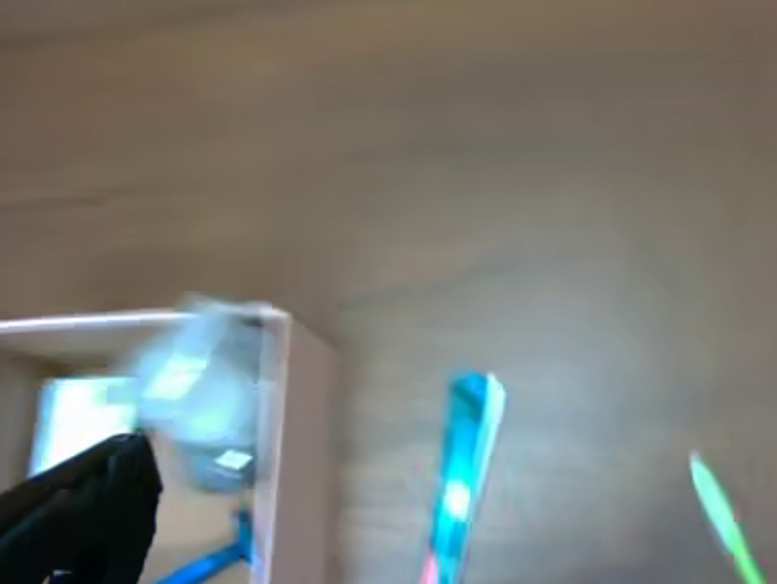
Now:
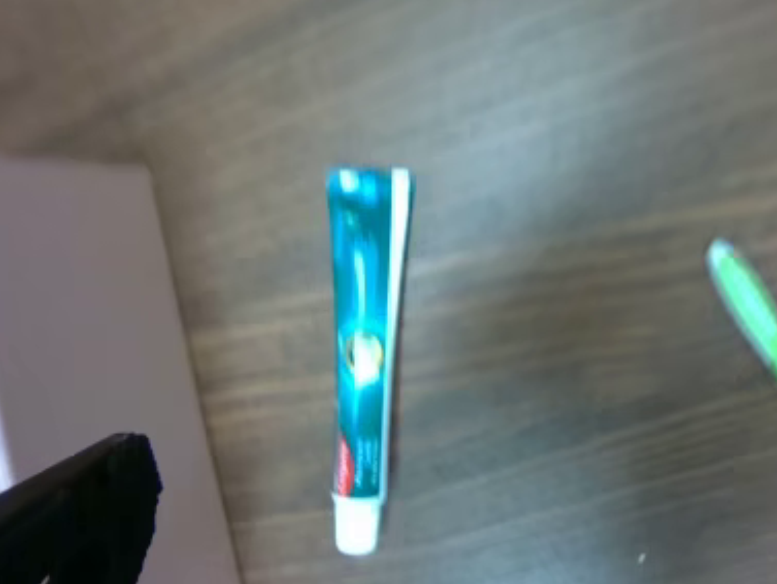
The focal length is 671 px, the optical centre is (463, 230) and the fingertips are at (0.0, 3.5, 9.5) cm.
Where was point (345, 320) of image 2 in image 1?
[449, 470]
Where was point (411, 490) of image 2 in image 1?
out of view
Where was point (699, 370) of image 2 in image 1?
[679, 547]
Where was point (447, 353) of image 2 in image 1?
[510, 512]
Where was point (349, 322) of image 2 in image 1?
[451, 472]
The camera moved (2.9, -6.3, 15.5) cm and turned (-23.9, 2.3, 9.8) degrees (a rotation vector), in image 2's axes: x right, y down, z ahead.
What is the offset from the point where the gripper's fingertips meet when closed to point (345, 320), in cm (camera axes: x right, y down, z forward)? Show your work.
In image 1: (449, 470)
Lens distortion: small
Corrected for the turn = (449, 470) rotated by (23.9, -2.3, -9.8) degrees = (439, 183)
Disparity in y = 183 − 320 = -137 px
Pixels from centre = 183 − 230 = -47 px
Depth = (focal length × move down − pixels from centre × move ahead) ÷ disparity = (671 × (-6.3) − (-47) × 15.5) ÷ (-137) = (-4227.3 − (-728.5)) ÷ (-137) = -3498.8 ÷ (-137) = 25.5 cm
Right of the camera = (x − centre x) × depth ÷ focal length = (345 − 463) × 25.5 ÷ 671 = -4.5 cm
Down from the camera = (y − centre y) × depth ÷ focal length = (320 − 230) × 25.5 ÷ 671 = 3.4 cm
From the fingertips = (right, down, depth) − fingertips = (-4.5, 3.4, 25.5) − (0.0, 3.5, 9.5) = (-4.5, -0.1, 16.0) cm
Would the fingertips close on that exact spot? no
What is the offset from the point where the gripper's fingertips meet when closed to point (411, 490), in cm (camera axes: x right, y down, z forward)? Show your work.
In image 1: out of view, so can't triangulate
Depth ≈ 27.2 cm
Right of the camera = (x − centre x) × depth ÷ focal length = (411 − 463) × 27.2 ÷ 671 = -2.1 cm
Down from the camera = (y − centre y) × depth ÷ focal length = (490 − 230) × 27.2 ÷ 671 = 10.5 cm
From the fingertips = (right, down, depth) − fingertips = (-2.1, 10.5, 27.2) − (0.0, 3.5, 9.5) = (-2.1, 7.0, 17.7) cm
Would the fingertips close on that exact spot? no
